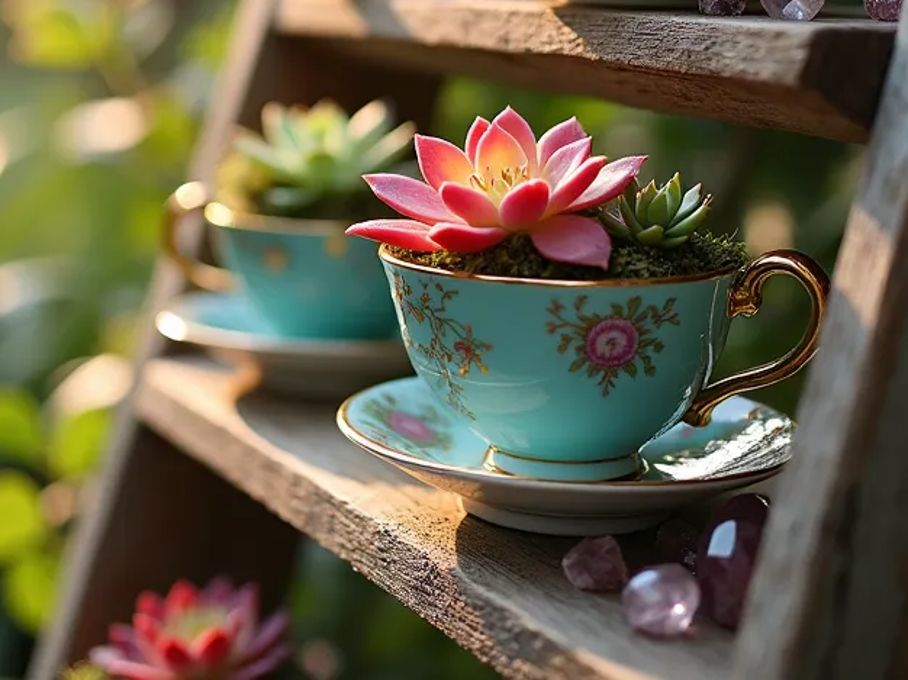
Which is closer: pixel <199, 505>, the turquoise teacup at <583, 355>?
The turquoise teacup at <583, 355>
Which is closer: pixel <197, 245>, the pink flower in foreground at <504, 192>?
The pink flower in foreground at <504, 192>
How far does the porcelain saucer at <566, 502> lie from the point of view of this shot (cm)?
79.6 centimeters
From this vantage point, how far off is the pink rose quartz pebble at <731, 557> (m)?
0.746 meters
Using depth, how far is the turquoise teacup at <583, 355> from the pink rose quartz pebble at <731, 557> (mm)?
78 millimeters
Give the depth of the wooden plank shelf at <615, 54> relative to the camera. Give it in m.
0.789 meters
